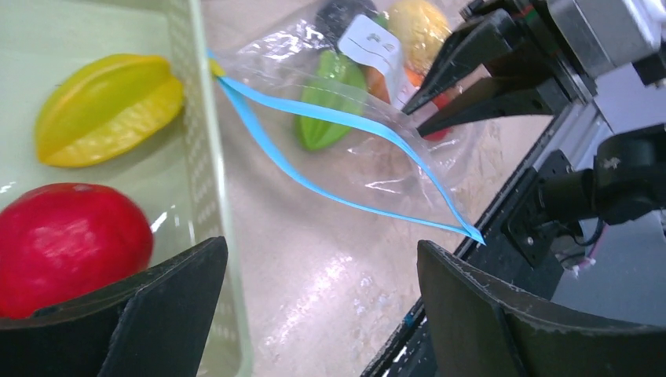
If a plan requires the yellow fruit @ (116,101) to be left of the gripper in the camera view, is that requirement met?
Yes
To push the yellow fruit @ (116,101) aside, should the gripper travel along the right or left part of the frame?
Left
